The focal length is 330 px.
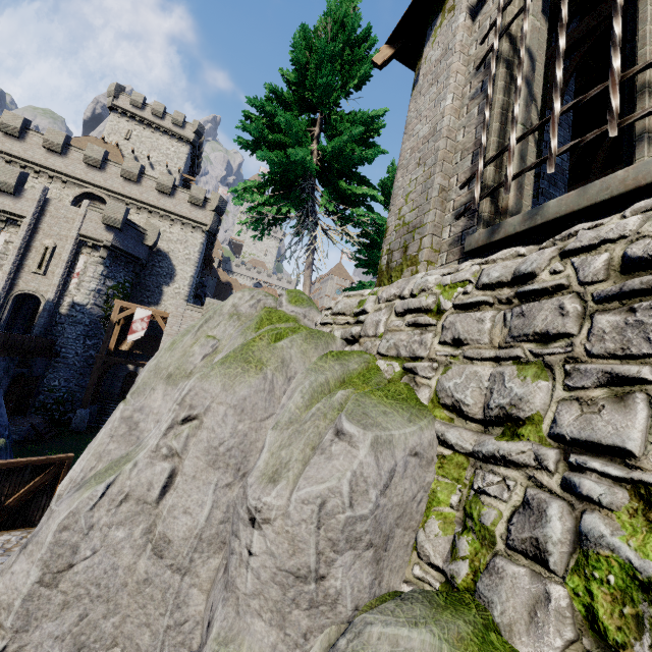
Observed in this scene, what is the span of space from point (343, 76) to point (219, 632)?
1395cm

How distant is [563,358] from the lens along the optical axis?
6.58 ft

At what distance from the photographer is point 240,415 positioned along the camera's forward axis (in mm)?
3096

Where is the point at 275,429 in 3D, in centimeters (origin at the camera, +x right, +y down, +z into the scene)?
(-40, 82, 257)

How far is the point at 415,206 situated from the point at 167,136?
170ft

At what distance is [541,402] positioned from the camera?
6.63 ft

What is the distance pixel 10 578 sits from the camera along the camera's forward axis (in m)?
2.39

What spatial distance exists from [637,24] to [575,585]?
404 centimetres

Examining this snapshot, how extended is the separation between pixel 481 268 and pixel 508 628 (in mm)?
2645

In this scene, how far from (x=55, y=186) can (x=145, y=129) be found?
20.2 metres

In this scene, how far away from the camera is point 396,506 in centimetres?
221

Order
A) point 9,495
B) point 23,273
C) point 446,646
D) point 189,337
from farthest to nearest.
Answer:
1. point 23,273
2. point 9,495
3. point 189,337
4. point 446,646

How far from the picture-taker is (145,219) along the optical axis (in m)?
31.4

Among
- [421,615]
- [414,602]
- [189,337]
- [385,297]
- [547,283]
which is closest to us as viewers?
[421,615]

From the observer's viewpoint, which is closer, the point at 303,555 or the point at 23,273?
the point at 303,555

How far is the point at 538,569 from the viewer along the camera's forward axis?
65.8 inches

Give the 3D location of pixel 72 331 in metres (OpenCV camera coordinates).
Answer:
(-19.47, 0.43, 25.08)

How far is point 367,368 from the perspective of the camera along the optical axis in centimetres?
354

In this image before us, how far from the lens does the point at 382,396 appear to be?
2.77m

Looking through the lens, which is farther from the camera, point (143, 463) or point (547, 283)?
point (143, 463)

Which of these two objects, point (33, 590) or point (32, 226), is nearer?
point (33, 590)

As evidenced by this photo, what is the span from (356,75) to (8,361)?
23060 millimetres

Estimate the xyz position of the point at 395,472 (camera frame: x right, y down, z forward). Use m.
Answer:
(0.47, 0.98, 2.19)
